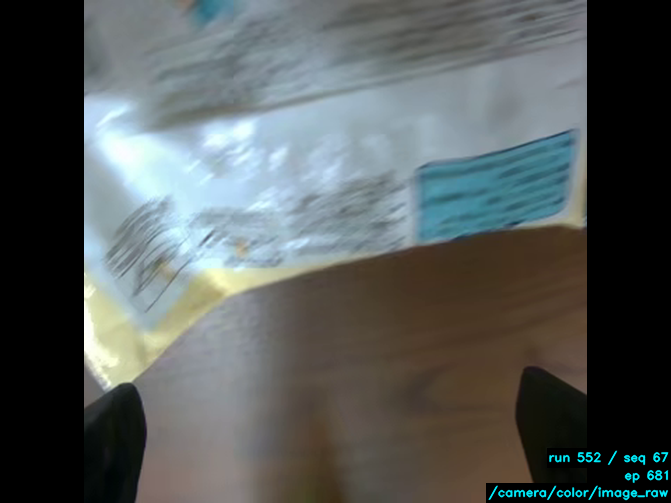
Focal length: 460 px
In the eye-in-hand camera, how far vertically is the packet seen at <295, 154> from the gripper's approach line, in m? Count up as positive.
0.030
